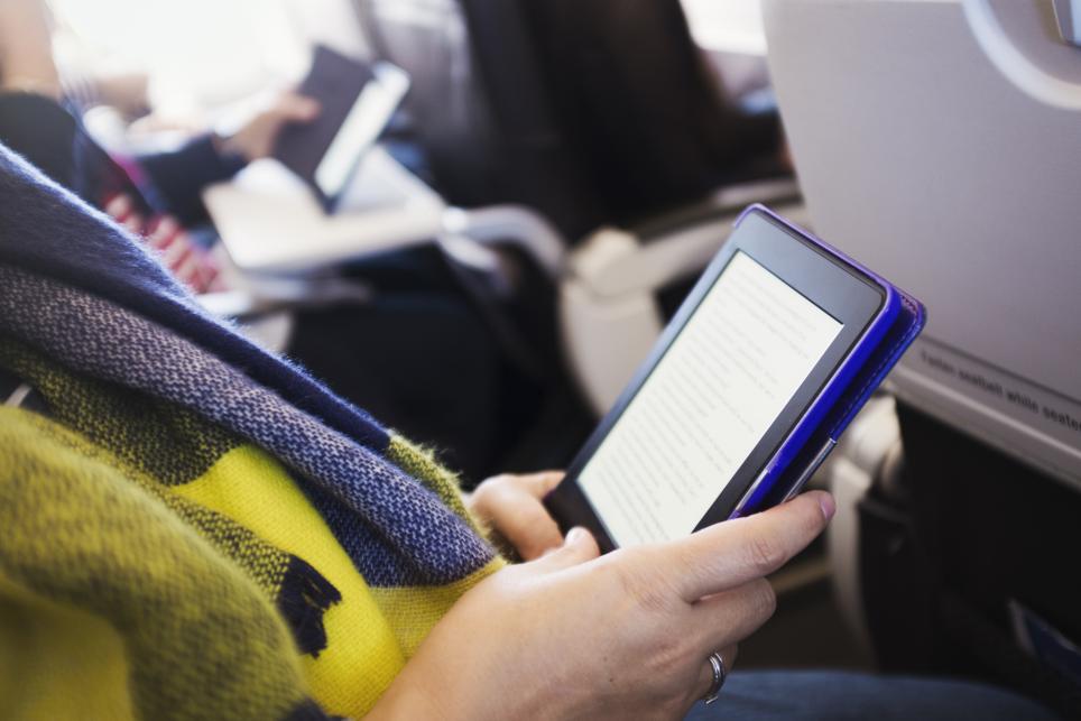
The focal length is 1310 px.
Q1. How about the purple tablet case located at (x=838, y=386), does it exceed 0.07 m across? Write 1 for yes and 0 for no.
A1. 1

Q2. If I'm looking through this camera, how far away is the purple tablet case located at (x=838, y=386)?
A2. Approximately 0.561 m.

